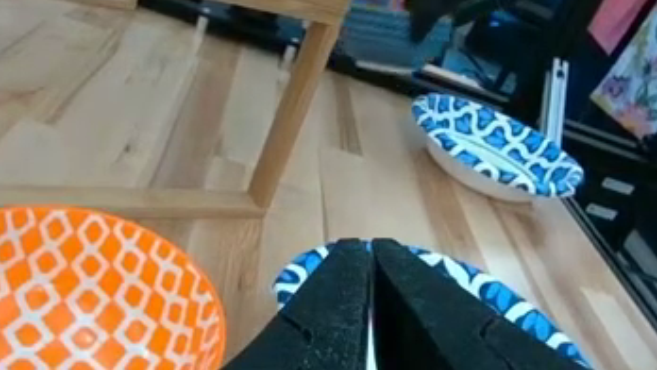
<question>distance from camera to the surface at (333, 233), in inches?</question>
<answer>approx. 17.4 inches</answer>
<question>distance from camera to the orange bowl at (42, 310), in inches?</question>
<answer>approx. 10.1 inches</answer>
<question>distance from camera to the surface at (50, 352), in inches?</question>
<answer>approx. 9.9 inches</answer>
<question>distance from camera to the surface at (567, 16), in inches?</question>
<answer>approx. 29.5 inches</answer>
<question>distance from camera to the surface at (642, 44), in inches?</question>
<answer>approx. 133.5 inches</answer>
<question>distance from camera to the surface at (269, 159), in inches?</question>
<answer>approx. 16.0 inches</answer>
